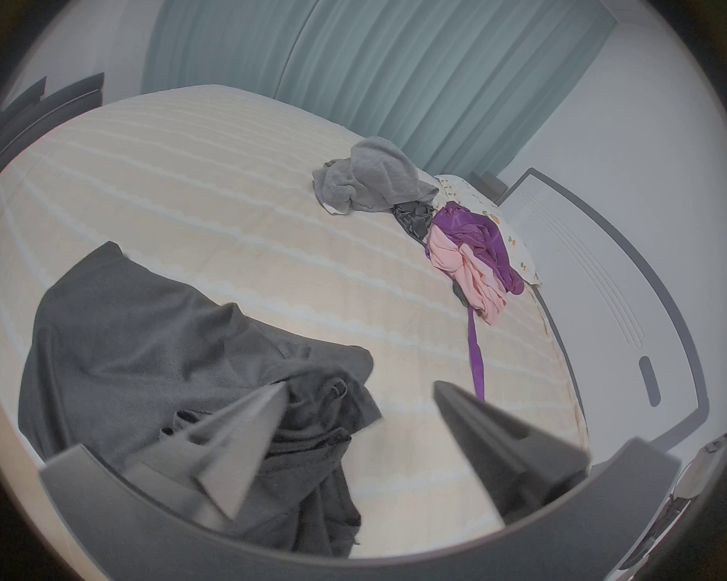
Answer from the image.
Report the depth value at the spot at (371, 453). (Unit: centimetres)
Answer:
The camera is 14.6 centimetres from the spot at (371, 453).
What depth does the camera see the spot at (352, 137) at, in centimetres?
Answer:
The camera is 80.2 centimetres from the spot at (352, 137).
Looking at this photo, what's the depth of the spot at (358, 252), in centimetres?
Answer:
29.5 centimetres from the camera.
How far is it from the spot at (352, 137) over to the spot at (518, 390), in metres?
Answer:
Approximately 1.096 metres.
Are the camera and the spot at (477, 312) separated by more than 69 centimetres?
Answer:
no
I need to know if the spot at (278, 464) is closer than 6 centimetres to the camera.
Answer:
no
